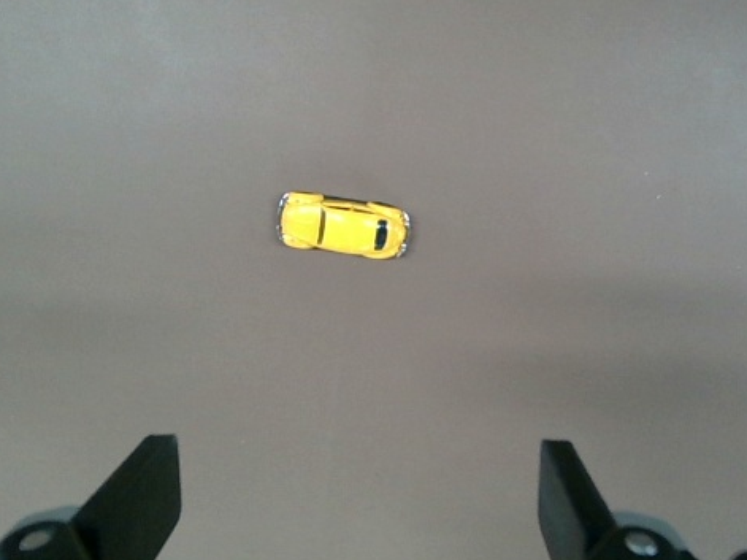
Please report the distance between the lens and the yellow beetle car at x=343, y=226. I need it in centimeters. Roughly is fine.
The yellow beetle car at x=343, y=226 sits about 50 cm away.
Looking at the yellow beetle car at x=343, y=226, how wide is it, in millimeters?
My estimate is 44 mm.
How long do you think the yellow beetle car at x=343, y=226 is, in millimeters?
Around 110 mm, longest side.
